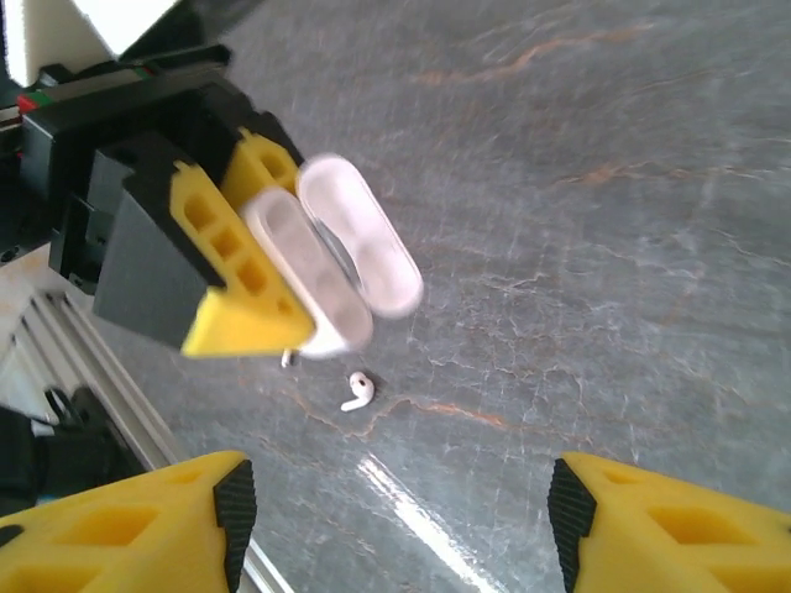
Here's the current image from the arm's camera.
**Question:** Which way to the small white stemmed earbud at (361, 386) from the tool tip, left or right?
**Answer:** To center on the small white stemmed earbud at (361, 386), the arm must translate left.

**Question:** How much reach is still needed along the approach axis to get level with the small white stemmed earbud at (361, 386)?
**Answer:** Ignoring sideways offset, the small white stemmed earbud at (361, 386) is ahead of the fingertips along the tool axis by 8.5 inches.

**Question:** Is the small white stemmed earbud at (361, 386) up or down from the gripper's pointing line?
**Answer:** To aim directly at the small white stemmed earbud at (361, 386), the end effector must shift, in its own frame, down.

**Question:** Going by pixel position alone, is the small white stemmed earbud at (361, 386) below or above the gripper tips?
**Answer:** In the photo, the small white stemmed earbud at (361, 386) is above the gripper tips.

